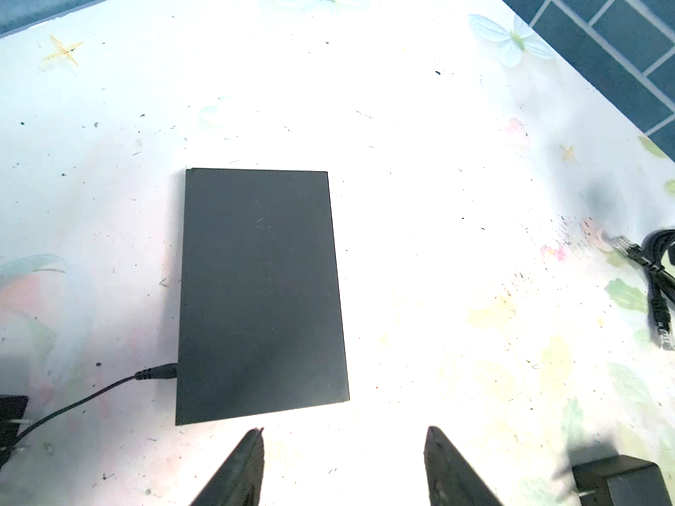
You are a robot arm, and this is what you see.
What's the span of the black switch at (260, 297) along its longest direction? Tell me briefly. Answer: Best guess, 156 mm.
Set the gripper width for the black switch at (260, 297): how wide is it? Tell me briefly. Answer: 102 mm, roughly.
